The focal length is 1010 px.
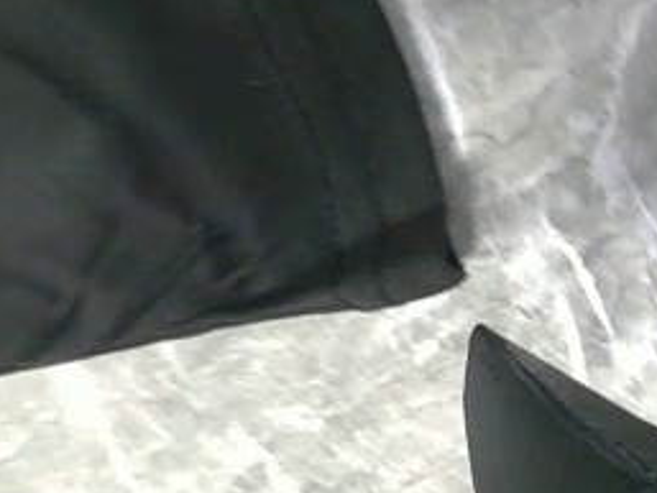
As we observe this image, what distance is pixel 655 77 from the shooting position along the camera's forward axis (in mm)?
153

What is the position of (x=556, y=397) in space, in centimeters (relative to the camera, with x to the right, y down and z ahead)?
(2.5, 1.7, 11.7)

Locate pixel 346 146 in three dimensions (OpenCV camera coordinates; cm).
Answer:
(0.3, -1.6, 16.5)

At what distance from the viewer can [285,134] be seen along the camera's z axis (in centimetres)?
16.6

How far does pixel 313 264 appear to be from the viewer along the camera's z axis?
180 millimetres

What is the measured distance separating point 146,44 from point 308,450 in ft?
0.30

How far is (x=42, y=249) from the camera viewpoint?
18.6cm

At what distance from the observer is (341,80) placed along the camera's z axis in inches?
6.25

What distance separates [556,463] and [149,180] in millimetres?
91

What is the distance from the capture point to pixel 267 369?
19.7 centimetres

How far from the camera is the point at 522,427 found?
12.3cm

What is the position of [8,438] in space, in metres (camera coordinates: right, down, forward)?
(-0.072, 0.043, 0.221)

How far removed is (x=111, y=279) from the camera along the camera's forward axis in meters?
0.19

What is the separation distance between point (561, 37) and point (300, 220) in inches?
2.07

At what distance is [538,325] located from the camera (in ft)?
0.60

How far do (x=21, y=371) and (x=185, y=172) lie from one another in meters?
0.07

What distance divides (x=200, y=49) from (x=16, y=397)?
9.6 centimetres

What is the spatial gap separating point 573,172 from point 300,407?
0.07m
